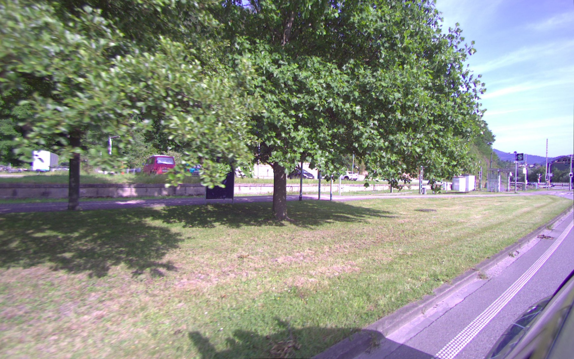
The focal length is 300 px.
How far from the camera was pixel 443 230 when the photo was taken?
8.30m

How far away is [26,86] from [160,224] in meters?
7.55

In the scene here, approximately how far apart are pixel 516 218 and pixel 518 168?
3384cm

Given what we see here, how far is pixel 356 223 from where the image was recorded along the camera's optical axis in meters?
9.47

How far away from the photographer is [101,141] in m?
2.55

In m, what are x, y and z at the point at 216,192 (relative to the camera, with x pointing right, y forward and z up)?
(-2.92, 13.11, -0.68)

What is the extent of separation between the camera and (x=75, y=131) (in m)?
2.51

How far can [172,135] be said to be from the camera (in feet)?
8.11

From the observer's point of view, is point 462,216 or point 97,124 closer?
point 97,124

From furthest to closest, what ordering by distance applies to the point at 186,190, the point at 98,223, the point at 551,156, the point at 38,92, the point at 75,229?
the point at 551,156
the point at 186,190
the point at 98,223
the point at 75,229
the point at 38,92

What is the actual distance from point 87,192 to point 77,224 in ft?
42.4

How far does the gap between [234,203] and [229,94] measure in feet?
35.8

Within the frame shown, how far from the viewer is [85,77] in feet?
8.11

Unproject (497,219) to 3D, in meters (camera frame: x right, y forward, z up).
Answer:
(7.56, 10.47, -1.48)

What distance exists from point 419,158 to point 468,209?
8.41m

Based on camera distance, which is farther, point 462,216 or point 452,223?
point 462,216

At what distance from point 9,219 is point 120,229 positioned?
3139 mm

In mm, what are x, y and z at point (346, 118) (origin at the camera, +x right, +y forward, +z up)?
(1527, 7163, 1325)

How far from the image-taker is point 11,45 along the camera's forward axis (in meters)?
2.21

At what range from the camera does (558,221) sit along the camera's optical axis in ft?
35.1

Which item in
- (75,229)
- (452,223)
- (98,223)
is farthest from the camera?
(452,223)

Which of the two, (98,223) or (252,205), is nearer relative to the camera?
(98,223)

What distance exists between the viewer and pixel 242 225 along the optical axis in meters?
9.34
